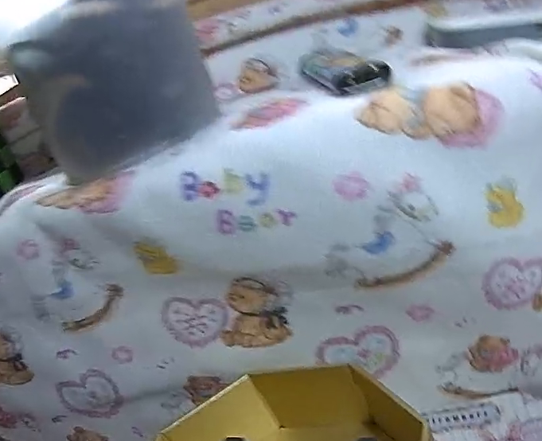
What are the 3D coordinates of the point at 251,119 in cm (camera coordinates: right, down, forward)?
(-0.7, -3.8, 18.3)

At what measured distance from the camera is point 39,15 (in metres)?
0.162

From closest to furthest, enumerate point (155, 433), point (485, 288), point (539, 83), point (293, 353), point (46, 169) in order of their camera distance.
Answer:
point (539, 83)
point (485, 288)
point (293, 353)
point (155, 433)
point (46, 169)

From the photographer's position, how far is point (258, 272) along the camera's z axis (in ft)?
0.602

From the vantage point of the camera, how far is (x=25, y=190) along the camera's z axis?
0.231 m

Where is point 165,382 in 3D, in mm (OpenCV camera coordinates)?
(-50, 73, 213)

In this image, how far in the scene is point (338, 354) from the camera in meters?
0.203

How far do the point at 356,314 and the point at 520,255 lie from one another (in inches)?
2.77

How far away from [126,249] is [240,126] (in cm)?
6.4

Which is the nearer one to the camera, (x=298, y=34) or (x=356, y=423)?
(x=356, y=423)

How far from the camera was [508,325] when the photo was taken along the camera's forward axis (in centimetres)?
18.6

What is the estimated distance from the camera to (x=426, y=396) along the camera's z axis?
0.209 meters

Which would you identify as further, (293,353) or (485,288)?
(293,353)

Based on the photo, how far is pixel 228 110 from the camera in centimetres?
21.6

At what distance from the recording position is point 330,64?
0.647 feet

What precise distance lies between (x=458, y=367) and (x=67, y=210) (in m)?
0.181

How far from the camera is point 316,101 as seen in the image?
177 millimetres

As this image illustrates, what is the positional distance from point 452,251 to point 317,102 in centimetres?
7.3

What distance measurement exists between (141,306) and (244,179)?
0.074 meters

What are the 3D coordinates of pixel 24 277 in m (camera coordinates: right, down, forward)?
(-0.107, 0.020, 0.193)

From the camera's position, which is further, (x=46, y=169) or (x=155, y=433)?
(x=46, y=169)

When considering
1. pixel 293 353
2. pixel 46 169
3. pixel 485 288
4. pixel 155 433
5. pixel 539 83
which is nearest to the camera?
pixel 539 83

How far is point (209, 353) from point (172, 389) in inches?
1.18
